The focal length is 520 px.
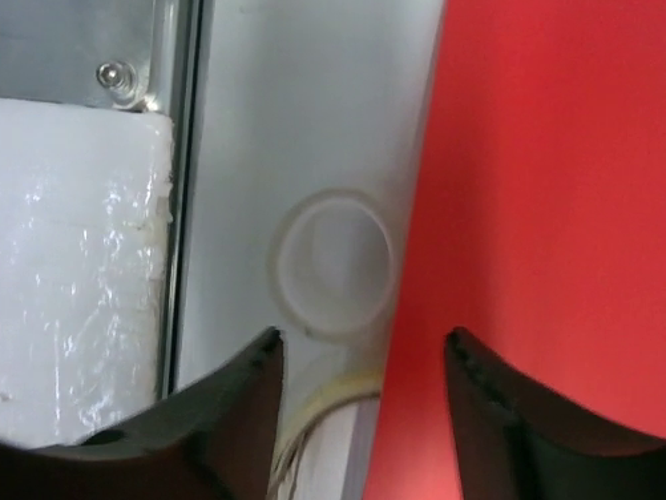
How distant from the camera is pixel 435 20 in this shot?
0.18 m

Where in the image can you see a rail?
[184, 136]

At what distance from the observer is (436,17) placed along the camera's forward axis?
7.14 inches

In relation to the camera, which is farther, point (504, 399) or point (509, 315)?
point (509, 315)

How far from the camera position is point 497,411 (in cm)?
8.4

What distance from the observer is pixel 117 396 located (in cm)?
19.9

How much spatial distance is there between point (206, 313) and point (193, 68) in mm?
89

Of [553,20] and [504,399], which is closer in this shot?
[504,399]

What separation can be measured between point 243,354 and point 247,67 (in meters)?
0.11

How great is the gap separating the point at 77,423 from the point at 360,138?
0.15 metres

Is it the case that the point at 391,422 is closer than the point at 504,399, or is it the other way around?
the point at 504,399

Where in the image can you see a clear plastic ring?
(333, 326)

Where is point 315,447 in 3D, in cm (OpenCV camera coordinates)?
(-0.6, 7.5, 19.7)

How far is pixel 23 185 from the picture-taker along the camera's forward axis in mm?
195

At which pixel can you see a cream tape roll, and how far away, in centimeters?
[323,404], 19.4 centimeters

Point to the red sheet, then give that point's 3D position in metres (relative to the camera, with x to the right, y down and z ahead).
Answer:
(602, 202), at (0.095, -0.017, 0.177)

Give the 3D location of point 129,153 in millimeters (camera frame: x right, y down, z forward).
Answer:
(-71, -34, 189)

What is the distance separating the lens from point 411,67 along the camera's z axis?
0.18m

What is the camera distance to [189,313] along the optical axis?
0.20m

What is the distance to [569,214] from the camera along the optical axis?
7.01 inches

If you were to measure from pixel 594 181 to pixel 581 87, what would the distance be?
0.108 feet

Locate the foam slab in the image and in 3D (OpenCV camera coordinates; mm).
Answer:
(44, 267), at (-105, 7, 197)
